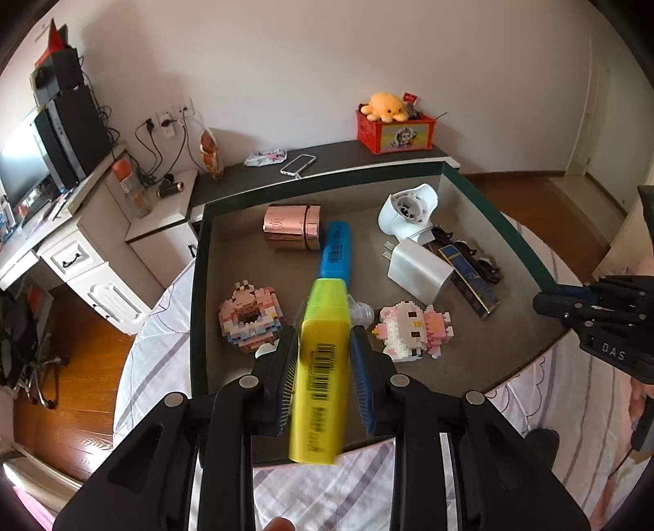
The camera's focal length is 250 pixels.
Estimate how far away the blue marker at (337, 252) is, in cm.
22.4
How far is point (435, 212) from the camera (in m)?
0.279
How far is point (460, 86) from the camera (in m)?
0.985
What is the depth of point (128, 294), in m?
0.779
